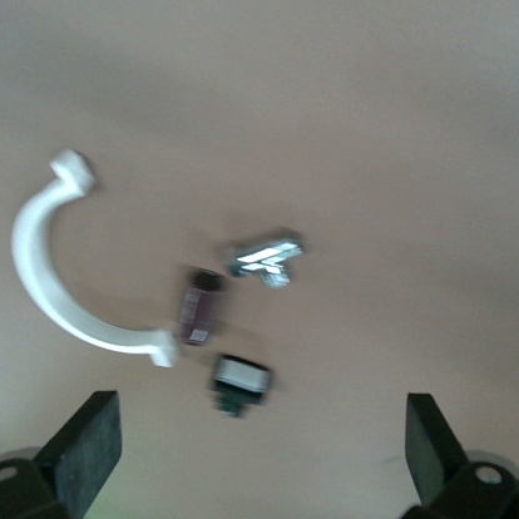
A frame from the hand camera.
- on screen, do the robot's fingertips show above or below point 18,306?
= below
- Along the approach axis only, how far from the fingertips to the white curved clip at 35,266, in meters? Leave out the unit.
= 0.253
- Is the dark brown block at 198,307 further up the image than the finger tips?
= yes
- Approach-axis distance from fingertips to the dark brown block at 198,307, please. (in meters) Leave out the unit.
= 0.234
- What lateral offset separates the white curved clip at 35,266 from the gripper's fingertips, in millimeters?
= left: 212
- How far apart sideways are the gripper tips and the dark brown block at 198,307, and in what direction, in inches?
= left: 2.7
